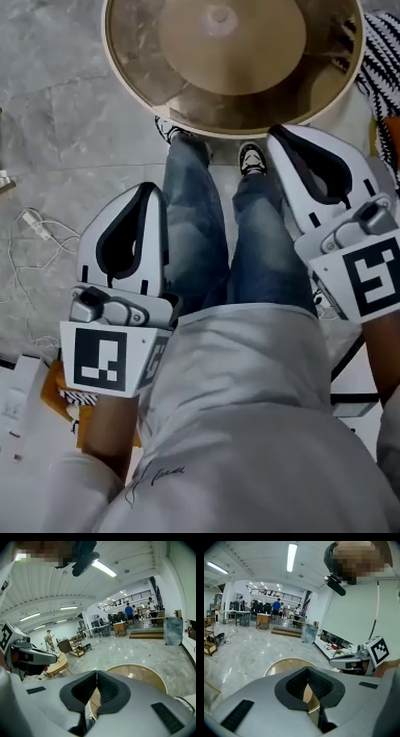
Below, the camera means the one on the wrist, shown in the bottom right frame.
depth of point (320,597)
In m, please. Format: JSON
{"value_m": 2.425}
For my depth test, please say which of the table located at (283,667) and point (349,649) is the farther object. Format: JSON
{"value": "point (349,649)"}
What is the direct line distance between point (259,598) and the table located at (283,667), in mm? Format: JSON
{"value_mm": 6728}
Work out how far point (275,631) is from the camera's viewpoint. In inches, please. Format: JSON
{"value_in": 98.8}
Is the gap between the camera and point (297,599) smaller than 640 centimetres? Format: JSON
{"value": true}
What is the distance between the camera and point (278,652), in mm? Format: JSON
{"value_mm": 1403}
